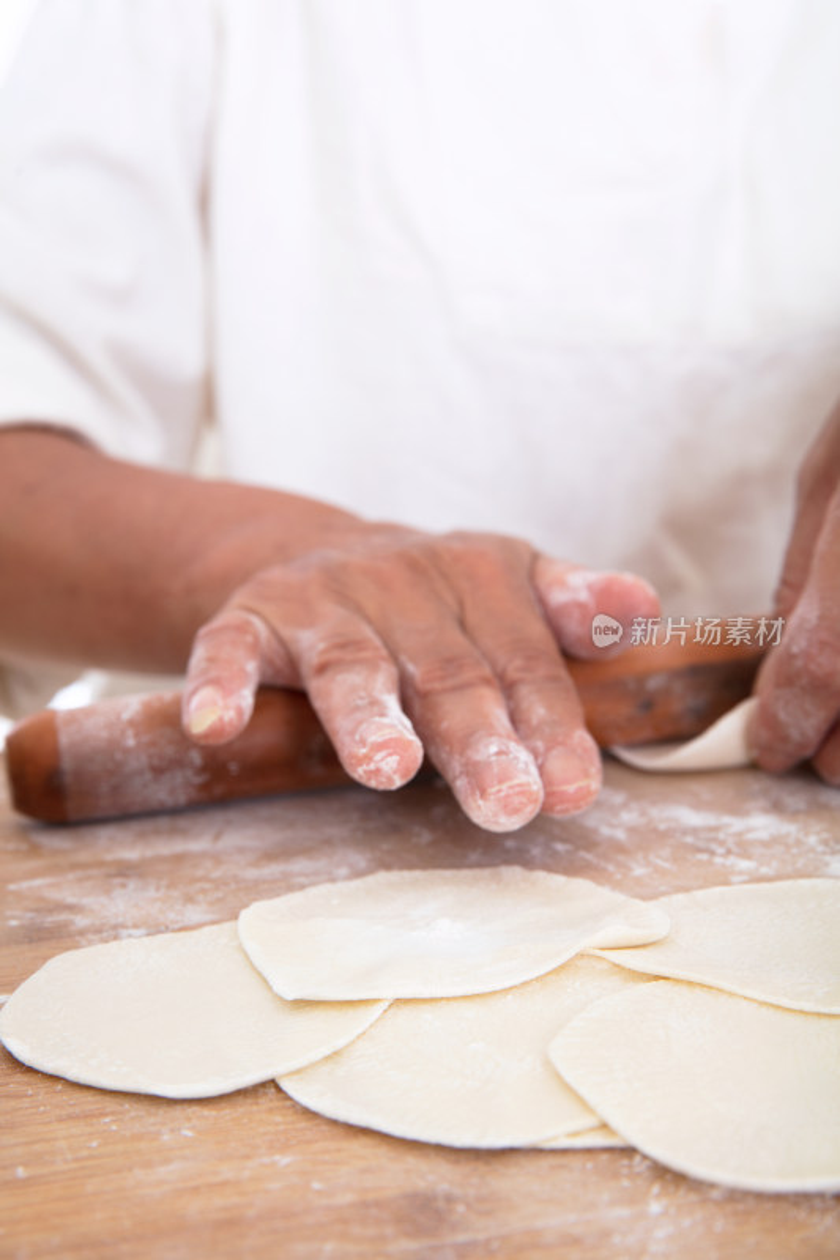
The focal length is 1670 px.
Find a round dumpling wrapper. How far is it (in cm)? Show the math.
Pixel: (435, 933)
Edges: (243, 945), (662, 914)
Apparent span = sqrt((662 - 243)^2 + (945 - 914)^2) = 420 px
True span: about 8.8 cm
Depth = focal length * true span / apparent span = 1670 * 8.8 / 420 = 35.0 cm
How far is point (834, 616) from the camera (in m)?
0.40
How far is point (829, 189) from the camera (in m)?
0.51
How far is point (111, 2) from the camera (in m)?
0.52
